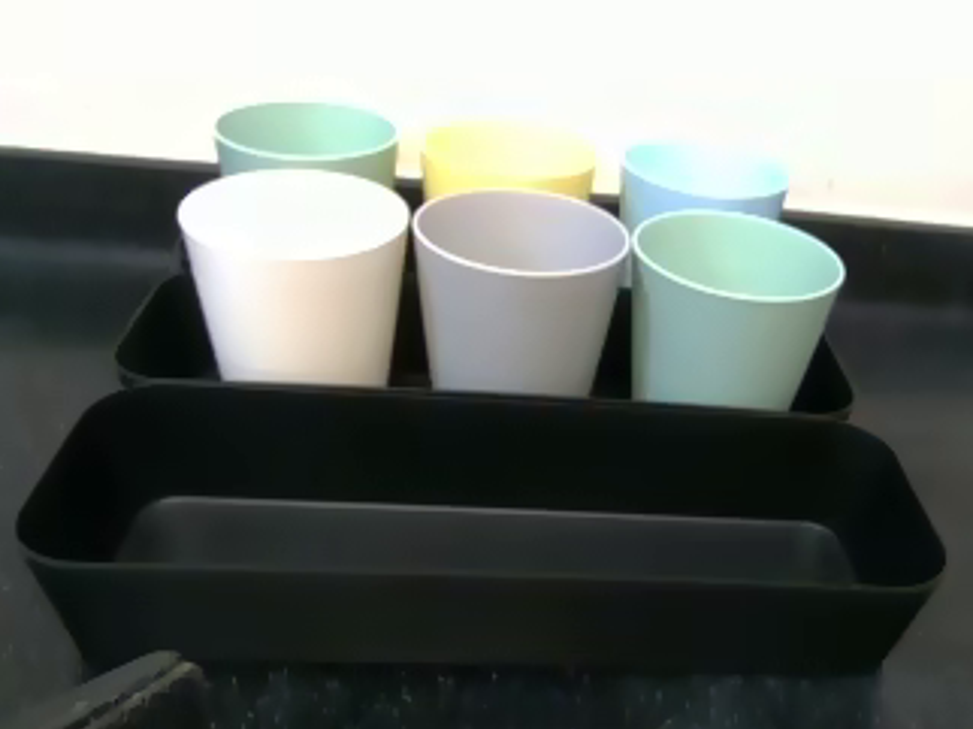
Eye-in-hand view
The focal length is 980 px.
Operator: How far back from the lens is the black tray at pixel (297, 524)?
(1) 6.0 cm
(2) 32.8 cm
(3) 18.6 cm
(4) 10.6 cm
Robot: 2
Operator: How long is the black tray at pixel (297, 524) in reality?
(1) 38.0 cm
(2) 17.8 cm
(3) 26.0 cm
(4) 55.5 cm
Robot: 3
